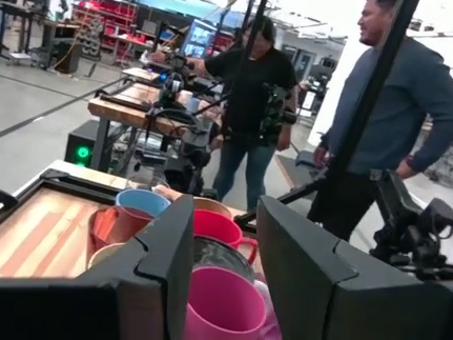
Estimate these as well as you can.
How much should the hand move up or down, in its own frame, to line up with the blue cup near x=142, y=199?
16.9 centimeters down
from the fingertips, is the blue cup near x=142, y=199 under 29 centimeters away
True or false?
false
